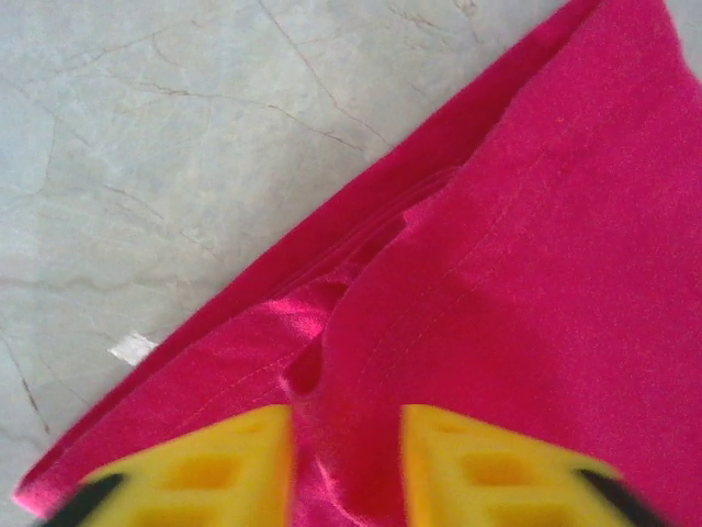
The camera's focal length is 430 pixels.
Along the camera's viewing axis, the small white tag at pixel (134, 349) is 0.120 m out.
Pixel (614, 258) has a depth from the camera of 0.122 m.
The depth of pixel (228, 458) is 0.070 m.
